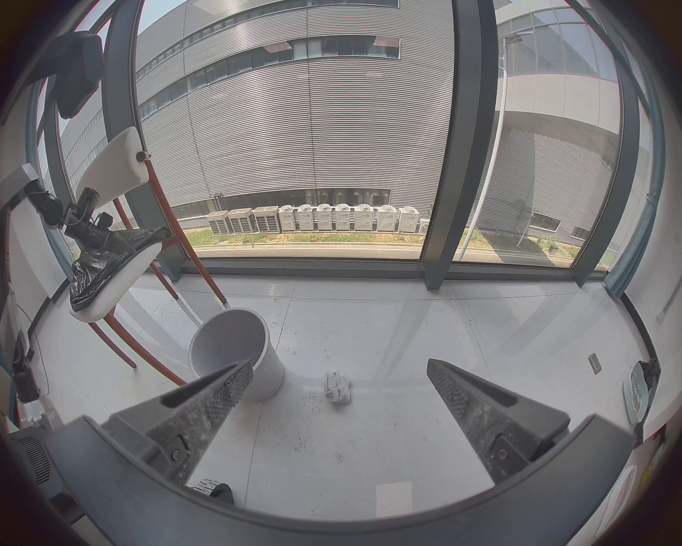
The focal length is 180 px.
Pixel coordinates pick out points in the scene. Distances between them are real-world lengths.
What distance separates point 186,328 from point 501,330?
963 mm

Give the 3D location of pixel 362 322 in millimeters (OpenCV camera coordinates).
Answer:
(63, 131, 489)

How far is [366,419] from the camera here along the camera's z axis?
303mm

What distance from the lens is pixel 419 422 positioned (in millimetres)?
289

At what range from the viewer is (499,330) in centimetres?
43.1

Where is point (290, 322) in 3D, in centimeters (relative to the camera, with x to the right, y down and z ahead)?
(-13.4, 13.4, 49.0)

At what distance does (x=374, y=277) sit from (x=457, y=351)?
0.341 meters

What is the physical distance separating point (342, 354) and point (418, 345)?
0.193m

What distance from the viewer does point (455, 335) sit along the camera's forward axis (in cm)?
44.0

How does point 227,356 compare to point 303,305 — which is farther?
point 303,305

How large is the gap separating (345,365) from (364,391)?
0.072 m

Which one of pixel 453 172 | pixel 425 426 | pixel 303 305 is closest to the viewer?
pixel 425 426

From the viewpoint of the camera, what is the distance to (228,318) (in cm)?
31.4

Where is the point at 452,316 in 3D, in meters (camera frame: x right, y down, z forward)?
(0.333, 0.126, 0.485)

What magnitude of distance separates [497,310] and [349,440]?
576 mm

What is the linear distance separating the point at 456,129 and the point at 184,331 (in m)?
0.927

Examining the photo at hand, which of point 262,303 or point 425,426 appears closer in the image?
point 425,426

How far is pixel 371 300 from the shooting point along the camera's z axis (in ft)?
1.798

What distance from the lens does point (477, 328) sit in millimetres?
446

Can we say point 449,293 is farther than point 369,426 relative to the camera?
Yes

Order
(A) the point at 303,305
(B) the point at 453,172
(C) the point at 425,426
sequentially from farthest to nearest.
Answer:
(A) the point at 303,305
(B) the point at 453,172
(C) the point at 425,426

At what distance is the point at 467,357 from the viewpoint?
1.263 feet

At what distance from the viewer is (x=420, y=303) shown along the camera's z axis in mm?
534
